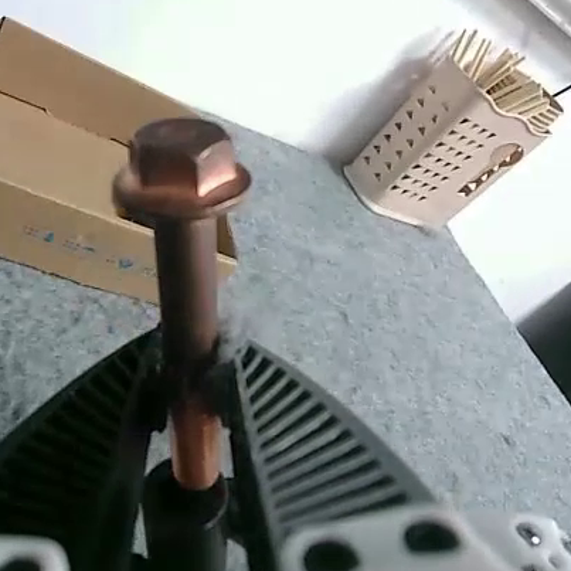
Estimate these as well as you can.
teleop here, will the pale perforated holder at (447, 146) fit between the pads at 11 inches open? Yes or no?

yes

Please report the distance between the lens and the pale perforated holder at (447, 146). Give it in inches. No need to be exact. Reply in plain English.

From the viewpoint of this photo, the pale perforated holder at (447, 146) is 25 inches away.

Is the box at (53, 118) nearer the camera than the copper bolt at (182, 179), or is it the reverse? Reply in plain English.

Of the box at (53, 118) and the copper bolt at (182, 179), the shallower in depth is the copper bolt.

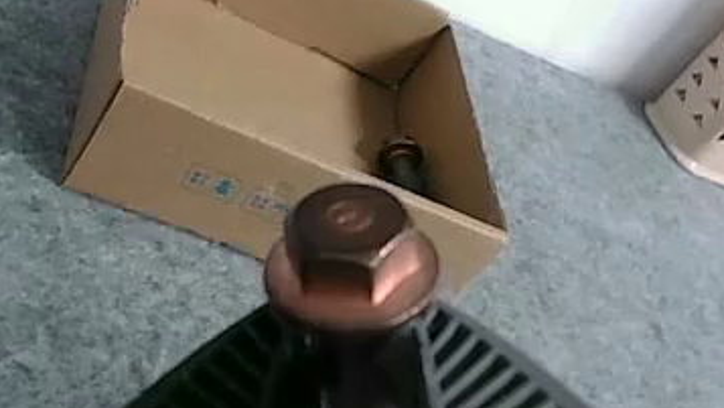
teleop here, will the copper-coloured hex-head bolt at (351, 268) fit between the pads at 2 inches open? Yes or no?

yes

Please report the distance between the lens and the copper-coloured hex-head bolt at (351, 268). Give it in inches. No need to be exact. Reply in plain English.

From the viewpoint of this photo, the copper-coloured hex-head bolt at (351, 268) is 4 inches away.

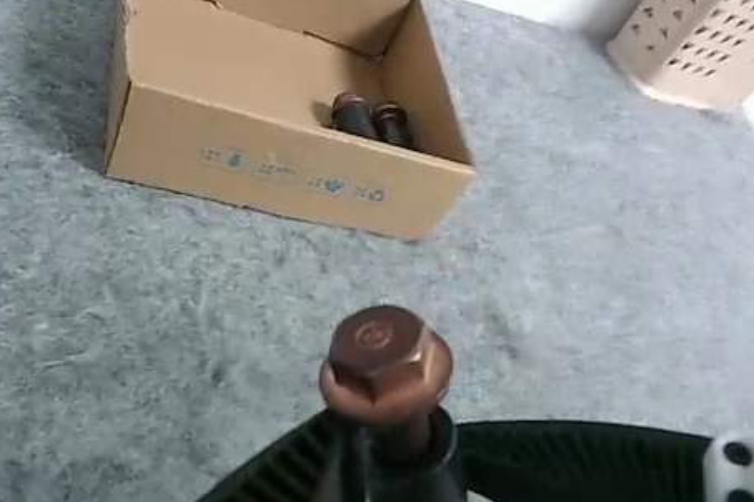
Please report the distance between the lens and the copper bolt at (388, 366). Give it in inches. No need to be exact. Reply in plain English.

From the viewpoint of this photo, the copper bolt at (388, 366) is 4 inches away.

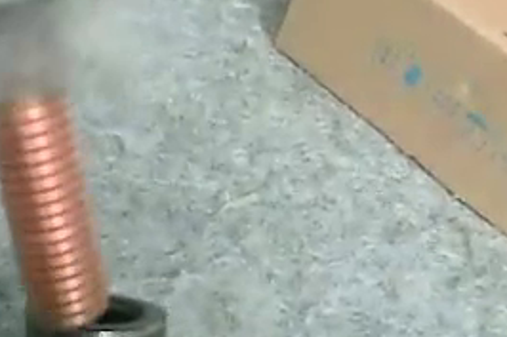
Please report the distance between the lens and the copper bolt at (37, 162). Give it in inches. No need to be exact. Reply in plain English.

From the viewpoint of this photo, the copper bolt at (37, 162) is 4 inches away.

